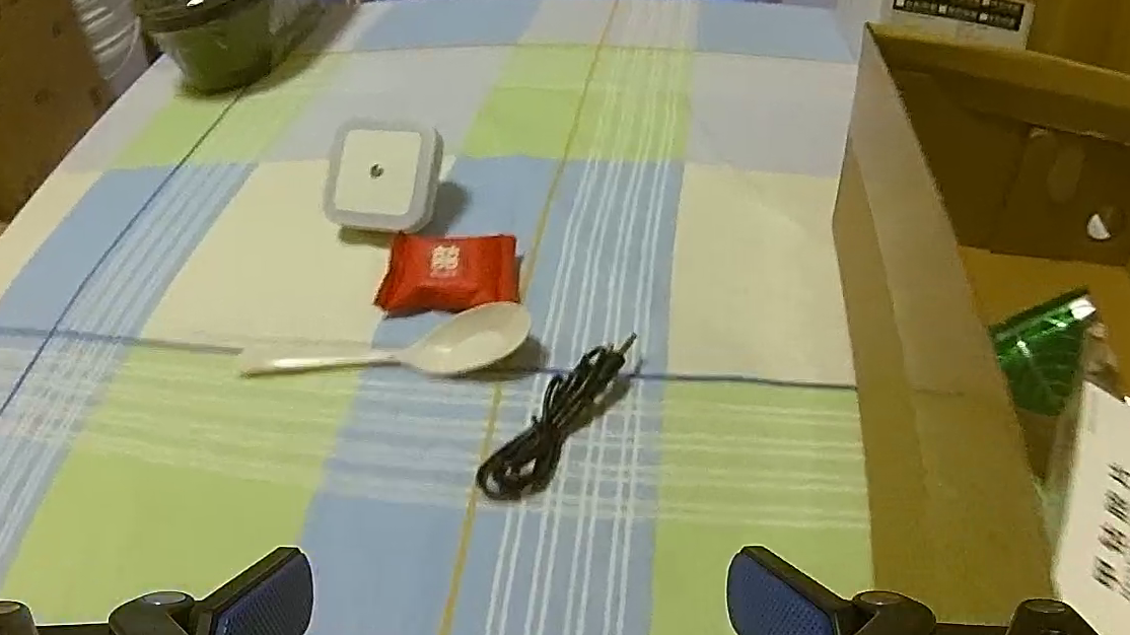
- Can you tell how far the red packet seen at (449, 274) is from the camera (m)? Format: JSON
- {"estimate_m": 0.378}
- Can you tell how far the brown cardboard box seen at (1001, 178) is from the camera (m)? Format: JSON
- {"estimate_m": 0.342}
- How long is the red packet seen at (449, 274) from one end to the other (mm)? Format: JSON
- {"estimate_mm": 67}
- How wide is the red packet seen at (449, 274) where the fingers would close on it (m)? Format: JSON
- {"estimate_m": 0.038}
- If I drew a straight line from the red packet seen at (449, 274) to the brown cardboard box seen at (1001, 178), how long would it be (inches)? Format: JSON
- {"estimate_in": 12.0}
